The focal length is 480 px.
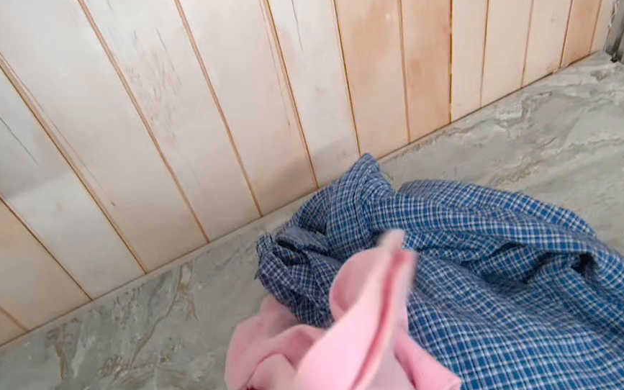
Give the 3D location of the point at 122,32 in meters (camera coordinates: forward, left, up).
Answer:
(0.402, 0.156, 0.128)

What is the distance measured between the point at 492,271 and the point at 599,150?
1.065ft

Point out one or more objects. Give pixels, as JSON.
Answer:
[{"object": "cloth", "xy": [367, 340]}]

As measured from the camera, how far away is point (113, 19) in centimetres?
39.3

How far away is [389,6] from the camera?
1.592ft

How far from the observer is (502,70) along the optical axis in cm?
61.3

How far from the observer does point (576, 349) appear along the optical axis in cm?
26.6

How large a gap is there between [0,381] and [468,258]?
47.5 centimetres

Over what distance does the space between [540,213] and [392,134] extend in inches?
12.24

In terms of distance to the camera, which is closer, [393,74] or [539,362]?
[539,362]

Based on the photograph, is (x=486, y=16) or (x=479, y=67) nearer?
(x=486, y=16)

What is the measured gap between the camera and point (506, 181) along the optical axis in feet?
1.79

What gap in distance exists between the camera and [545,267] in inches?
12.09

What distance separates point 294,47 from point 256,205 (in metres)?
0.19

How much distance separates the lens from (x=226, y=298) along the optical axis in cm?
52.7

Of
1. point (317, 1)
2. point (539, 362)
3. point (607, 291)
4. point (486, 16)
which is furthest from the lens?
point (486, 16)

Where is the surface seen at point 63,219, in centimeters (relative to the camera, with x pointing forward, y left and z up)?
(49.6, 24.2, -2.0)

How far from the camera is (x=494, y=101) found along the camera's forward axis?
2.084 feet
